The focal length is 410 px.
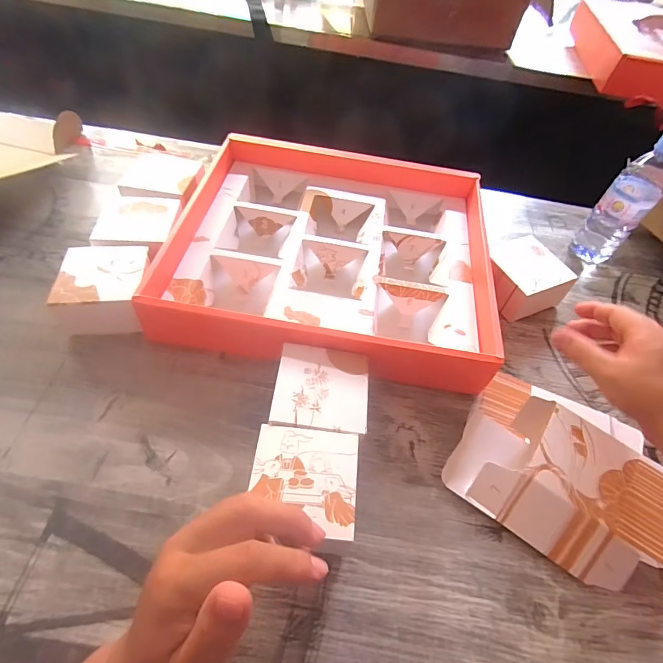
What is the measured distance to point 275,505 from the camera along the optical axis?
249 millimetres

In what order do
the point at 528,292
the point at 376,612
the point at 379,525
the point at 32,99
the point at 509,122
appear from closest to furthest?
the point at 376,612 → the point at 379,525 → the point at 528,292 → the point at 509,122 → the point at 32,99

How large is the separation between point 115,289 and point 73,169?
334 millimetres

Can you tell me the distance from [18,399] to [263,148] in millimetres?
444

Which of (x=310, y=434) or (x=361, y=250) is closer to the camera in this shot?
(x=310, y=434)

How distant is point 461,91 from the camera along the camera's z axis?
3.160 feet

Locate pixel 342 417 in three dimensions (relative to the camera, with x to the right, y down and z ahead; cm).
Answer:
(1.0, 7.7, 36.8)

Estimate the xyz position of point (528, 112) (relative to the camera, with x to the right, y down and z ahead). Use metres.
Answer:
(0.438, -0.488, 0.914)

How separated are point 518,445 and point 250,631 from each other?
0.279 metres

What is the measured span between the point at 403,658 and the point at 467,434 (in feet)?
0.620

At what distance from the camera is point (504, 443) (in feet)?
1.293

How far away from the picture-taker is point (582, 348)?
35.3 centimetres

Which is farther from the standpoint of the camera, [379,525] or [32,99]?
[32,99]

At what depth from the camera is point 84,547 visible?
13.16 inches

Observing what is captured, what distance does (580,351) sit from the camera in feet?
1.160

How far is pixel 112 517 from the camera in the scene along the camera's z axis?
0.349 meters

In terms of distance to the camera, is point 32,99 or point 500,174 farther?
point 32,99

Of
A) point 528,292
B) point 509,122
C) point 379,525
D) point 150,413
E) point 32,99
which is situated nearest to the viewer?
point 379,525

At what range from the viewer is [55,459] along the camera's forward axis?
0.373m

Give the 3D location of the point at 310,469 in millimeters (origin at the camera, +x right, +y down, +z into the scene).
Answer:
(-17, 113, 337)

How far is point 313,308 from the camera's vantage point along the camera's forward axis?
45.1 cm

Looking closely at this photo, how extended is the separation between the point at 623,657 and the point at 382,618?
194 millimetres

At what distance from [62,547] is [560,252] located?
698mm
